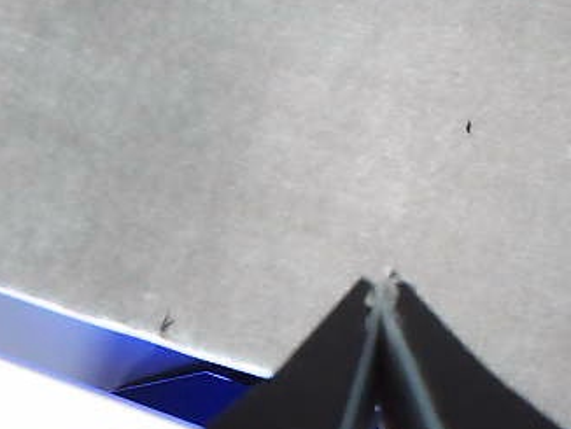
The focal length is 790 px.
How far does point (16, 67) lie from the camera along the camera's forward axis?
42.5cm

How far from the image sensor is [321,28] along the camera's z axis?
0.38m

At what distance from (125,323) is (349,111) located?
14.0 cm

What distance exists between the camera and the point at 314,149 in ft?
1.22

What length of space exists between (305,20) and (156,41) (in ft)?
0.25

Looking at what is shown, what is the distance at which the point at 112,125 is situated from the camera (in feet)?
1.32

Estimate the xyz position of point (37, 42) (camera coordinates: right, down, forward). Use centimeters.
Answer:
(-12.8, -9.0, 42.6)

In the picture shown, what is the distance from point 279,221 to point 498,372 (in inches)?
4.63

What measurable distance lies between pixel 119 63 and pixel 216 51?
0.05m

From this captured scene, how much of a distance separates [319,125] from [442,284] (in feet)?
0.31

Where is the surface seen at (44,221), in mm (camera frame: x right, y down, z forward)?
(-114, 2, 399)

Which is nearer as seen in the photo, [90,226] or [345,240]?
[345,240]

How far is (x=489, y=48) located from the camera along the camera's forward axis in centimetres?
35.8

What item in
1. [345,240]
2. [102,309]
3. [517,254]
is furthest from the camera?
[102,309]

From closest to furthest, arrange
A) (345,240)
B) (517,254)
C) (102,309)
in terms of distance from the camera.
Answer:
(517,254) → (345,240) → (102,309)

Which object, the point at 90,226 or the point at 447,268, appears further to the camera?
the point at 90,226

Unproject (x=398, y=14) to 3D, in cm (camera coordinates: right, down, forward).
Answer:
(5.4, -9.7, 37.5)

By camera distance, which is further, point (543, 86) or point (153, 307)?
point (153, 307)

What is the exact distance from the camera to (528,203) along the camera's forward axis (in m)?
0.34

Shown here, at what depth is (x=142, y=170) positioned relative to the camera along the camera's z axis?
0.39m

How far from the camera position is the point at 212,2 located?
1.326 feet

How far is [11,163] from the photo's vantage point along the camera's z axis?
16.20 inches

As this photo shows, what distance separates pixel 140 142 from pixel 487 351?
19.2 centimetres
